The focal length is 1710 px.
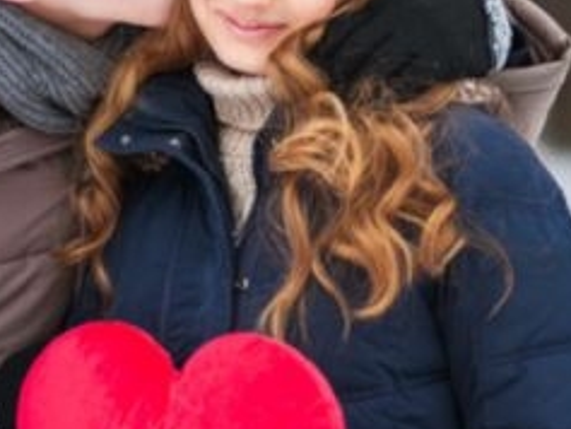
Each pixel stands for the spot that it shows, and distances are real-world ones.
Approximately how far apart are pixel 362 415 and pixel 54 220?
530mm

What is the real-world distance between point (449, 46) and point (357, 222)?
252 millimetres

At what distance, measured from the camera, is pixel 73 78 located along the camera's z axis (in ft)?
7.33

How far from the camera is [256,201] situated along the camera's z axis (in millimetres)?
2072

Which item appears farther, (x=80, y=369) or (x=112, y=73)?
(x=112, y=73)

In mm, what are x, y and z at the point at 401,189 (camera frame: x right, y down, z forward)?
(131, -29, 1952)

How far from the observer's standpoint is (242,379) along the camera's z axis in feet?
5.87

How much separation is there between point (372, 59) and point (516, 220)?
10.5 inches

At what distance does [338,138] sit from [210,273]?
0.74ft

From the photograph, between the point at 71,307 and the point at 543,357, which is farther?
the point at 71,307

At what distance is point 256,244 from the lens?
2.05 m

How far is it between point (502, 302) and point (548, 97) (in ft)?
1.35

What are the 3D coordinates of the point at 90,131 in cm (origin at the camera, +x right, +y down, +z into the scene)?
(-25, -11, 215)

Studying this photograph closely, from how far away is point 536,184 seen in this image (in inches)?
78.7

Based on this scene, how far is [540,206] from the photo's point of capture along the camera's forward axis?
198 centimetres

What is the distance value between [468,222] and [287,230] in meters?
0.21

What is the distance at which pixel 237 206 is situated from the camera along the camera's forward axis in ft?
6.91

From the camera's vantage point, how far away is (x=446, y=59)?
6.69ft

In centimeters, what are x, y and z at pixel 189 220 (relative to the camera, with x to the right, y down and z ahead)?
(-12, 1, 211)

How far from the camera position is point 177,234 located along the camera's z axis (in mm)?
2109

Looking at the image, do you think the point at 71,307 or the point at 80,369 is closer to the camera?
the point at 80,369
